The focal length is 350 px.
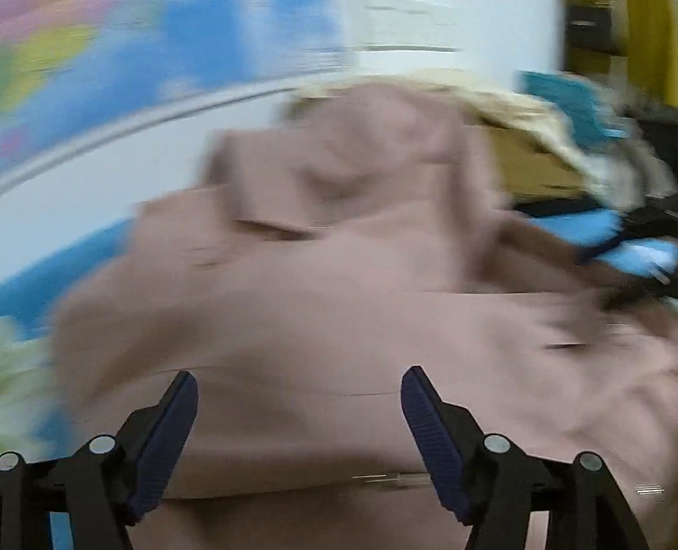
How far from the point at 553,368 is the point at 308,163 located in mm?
267

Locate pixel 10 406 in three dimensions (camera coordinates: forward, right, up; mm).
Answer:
(186, -273, -112)

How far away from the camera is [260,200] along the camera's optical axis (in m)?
0.317

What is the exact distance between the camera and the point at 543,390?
0.645ft

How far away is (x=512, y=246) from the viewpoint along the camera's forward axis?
30.5 cm

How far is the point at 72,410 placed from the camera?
17.9 centimetres

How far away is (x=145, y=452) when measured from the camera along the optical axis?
0.215 ft

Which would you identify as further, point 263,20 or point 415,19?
point 415,19

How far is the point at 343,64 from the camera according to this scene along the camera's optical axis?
42.5 centimetres

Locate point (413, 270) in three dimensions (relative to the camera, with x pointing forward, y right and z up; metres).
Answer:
(0.288, 0.061, 0.004)

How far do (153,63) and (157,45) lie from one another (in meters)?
0.022

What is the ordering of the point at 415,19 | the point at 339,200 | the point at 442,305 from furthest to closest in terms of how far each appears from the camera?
the point at 415,19
the point at 339,200
the point at 442,305

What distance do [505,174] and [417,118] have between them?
0.110 meters

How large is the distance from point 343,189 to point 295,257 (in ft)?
0.325

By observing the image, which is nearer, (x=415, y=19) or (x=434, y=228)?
(x=434, y=228)

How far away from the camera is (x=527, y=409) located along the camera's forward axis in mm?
188

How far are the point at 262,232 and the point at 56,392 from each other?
0.237 meters

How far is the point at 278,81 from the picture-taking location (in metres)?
0.385

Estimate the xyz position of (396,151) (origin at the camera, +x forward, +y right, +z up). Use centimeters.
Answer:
(31.7, 5.6, 11.6)

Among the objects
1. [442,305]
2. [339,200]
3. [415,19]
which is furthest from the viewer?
[415,19]

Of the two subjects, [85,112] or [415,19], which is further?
[415,19]

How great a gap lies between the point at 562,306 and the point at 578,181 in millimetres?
228

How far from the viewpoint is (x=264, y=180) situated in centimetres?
31.9
